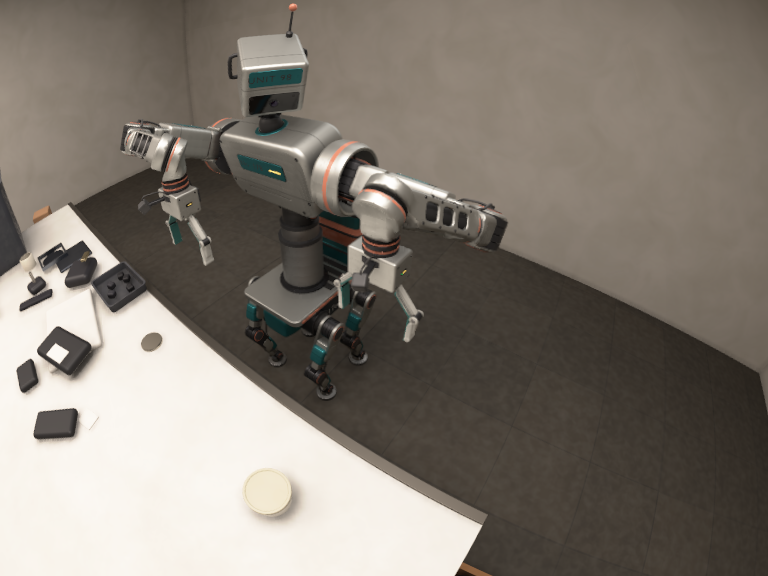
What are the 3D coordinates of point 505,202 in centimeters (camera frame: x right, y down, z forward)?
(89.6, -63.0, 249.9)

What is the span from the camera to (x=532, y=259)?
2615mm

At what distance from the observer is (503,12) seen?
173.1 centimetres

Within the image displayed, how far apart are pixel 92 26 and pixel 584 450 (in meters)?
5.52

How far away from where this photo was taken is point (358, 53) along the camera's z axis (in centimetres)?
242.9

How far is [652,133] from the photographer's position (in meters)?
1.64

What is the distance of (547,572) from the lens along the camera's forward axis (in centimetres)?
100.5

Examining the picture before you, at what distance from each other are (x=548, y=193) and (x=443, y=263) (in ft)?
2.98

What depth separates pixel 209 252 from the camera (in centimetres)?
76.3

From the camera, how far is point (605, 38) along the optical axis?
148.8cm

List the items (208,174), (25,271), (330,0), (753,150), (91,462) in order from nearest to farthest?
(91,462)
(25,271)
(753,150)
(330,0)
(208,174)

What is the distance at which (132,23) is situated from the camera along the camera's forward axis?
2.59m

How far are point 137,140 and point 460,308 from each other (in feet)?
6.19

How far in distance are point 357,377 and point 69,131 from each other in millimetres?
4070

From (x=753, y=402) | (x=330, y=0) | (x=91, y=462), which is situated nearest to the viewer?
(x=91, y=462)

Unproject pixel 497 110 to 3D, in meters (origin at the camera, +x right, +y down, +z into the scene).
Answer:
(0.770, -1.204, 2.153)

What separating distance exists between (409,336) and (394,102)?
7.889 ft

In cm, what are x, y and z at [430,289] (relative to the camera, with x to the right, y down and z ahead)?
(29.7, 1.0, 228.2)

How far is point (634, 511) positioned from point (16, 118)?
5.70 m

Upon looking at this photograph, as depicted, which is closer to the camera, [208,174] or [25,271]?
[25,271]

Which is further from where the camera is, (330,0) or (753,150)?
(330,0)

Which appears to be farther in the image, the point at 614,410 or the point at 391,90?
the point at 391,90

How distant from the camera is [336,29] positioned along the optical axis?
2387mm
